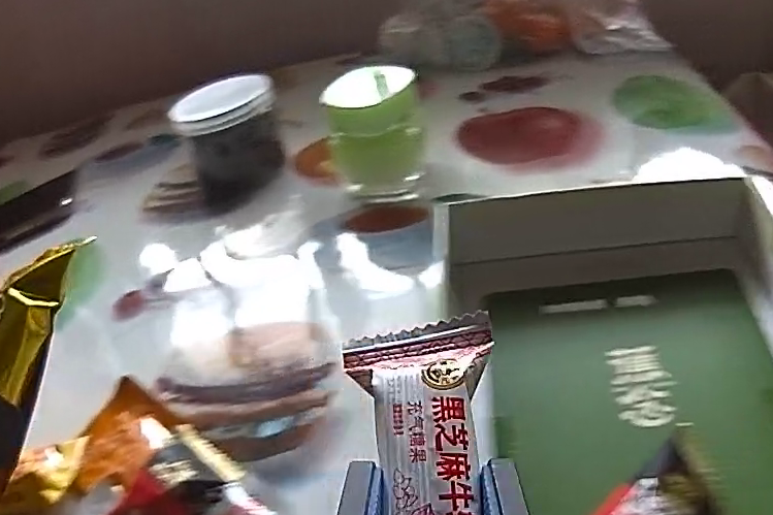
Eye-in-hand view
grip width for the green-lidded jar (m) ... 0.054
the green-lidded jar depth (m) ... 0.343
